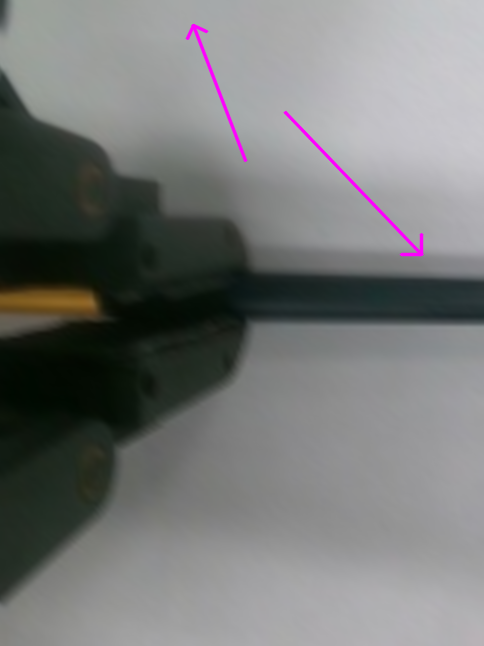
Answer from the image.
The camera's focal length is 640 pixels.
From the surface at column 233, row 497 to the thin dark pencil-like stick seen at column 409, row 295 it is 4.7 cm.
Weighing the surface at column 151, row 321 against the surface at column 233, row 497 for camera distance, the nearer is the surface at column 151, row 321.
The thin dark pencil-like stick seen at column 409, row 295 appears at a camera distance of 9.3 cm.
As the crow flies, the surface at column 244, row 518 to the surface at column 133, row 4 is 8.9 cm.
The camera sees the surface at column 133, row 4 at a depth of 10.0 cm.
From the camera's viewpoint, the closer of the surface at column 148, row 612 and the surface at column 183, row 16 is the surface at column 183, row 16.
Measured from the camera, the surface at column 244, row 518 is 11.4 cm away.
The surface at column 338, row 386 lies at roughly 10.6 cm from the camera.
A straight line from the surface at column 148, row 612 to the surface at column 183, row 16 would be 10.4 cm long.
